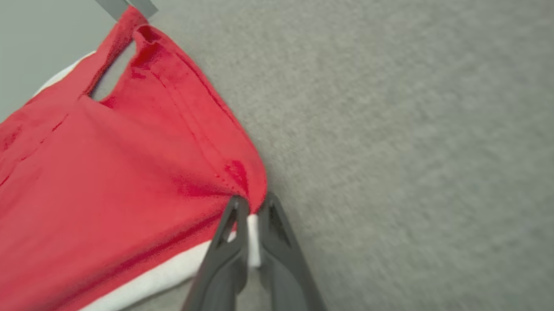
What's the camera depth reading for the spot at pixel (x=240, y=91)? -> Estimated at 14.1cm.
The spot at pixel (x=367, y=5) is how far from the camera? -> It's roughly 13.4cm from the lens.
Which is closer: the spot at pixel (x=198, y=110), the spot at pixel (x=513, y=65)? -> It looks like the spot at pixel (x=513, y=65) is nearer.
